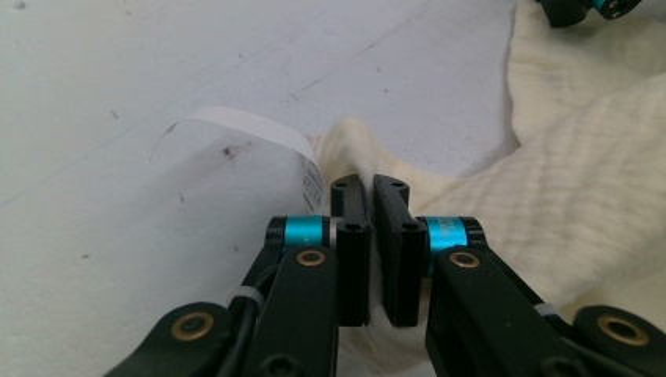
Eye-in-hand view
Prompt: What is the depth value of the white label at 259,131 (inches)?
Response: 6.1 in

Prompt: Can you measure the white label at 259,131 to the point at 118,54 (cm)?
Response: 9.0 cm

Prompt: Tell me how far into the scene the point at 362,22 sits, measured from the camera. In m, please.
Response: 0.192 m

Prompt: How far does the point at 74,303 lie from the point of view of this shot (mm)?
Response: 118 mm

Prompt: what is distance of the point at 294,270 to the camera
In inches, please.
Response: 2.6 in

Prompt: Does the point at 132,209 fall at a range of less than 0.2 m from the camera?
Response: yes

